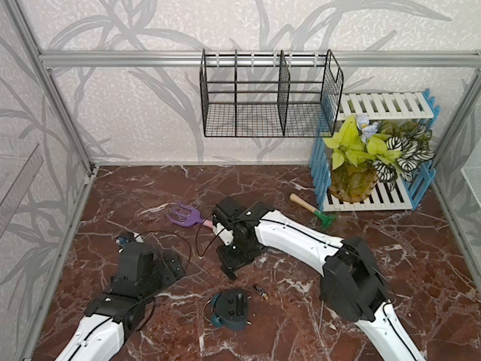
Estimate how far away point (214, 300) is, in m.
0.89
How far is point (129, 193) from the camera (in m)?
1.16
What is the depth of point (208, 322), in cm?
87.0
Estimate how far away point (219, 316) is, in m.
0.85
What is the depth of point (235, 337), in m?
0.87
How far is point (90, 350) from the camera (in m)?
0.52
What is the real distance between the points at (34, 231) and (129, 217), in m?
0.25
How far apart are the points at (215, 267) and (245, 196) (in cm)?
26.6
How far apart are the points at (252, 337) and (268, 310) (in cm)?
7.8
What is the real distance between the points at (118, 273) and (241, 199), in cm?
57.0
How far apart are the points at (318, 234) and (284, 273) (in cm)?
34.1
